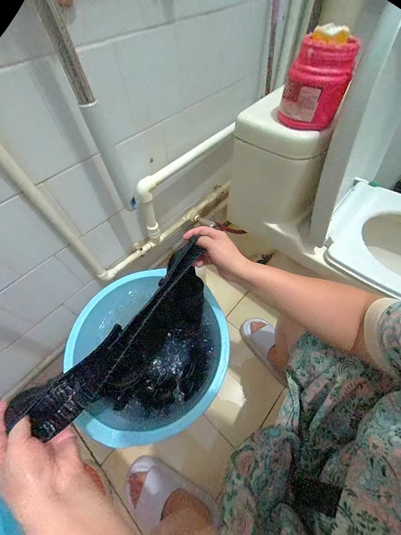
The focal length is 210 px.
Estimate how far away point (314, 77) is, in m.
0.311
